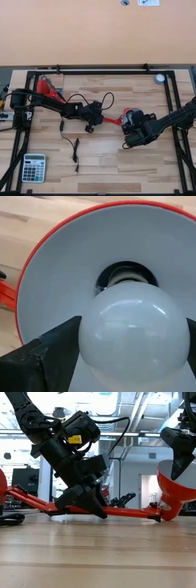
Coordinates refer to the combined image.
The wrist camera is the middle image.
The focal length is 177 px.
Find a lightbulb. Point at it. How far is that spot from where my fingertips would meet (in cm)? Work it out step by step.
Where the fingertips would meet: at (133, 325), depth: about 10.9 cm
Lightbulb: at (134, 334), depth: about 7.9 cm
Forward = object depth - fingertip depth = 7.9 - 10.9 = -3.0 cm
Right of the fingertips: about -0.2 cm
Down from the fingertips: about -0.1 cm
Distance = sqrt(forward^2 + right^2 + down^2) = sqrt((-3.0)^2 + (-0.2)^2 + (-0.1)^2) = 3.0 cm
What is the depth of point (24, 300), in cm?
10.4
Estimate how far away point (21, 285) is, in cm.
10.1
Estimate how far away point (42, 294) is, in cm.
10.9
